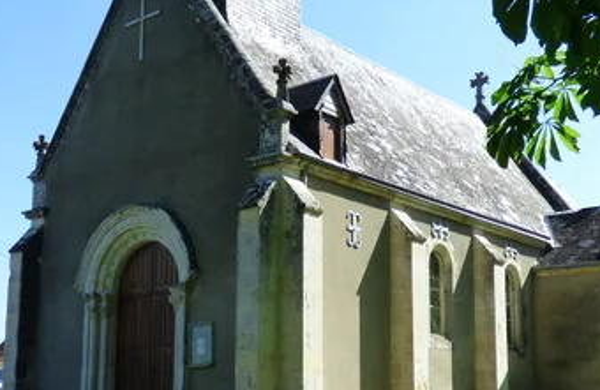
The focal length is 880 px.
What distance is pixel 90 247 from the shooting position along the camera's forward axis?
63.7 ft

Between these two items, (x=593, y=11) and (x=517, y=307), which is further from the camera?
(x=517, y=307)

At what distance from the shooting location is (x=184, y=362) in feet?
56.5

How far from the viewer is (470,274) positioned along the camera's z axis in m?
21.3

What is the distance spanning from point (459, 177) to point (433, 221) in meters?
3.34

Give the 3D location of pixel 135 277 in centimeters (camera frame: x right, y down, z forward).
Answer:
(-364, 184, 1911)

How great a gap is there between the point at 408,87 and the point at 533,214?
5358 mm

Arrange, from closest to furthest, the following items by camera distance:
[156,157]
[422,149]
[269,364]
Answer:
[269,364]
[156,157]
[422,149]

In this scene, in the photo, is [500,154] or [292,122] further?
[292,122]

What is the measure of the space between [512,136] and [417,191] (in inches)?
569

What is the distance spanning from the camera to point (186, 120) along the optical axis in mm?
18527

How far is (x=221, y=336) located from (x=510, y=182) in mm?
13425

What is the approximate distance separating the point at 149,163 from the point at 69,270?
11.3 ft

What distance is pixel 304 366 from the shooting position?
620 inches

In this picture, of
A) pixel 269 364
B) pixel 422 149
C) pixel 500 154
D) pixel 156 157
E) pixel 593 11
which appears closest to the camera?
pixel 593 11

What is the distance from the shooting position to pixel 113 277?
19139 mm

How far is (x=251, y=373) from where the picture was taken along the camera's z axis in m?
15.7

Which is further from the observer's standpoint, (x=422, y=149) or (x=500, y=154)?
(x=422, y=149)

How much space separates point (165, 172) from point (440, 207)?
639cm

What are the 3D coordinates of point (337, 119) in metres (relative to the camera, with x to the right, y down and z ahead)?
(0.76, -1.54, 18.12)

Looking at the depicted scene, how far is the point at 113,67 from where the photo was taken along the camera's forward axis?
20.4 metres

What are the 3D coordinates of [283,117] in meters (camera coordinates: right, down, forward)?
(-0.33, -1.46, 16.67)

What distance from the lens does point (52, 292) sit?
20.6 meters
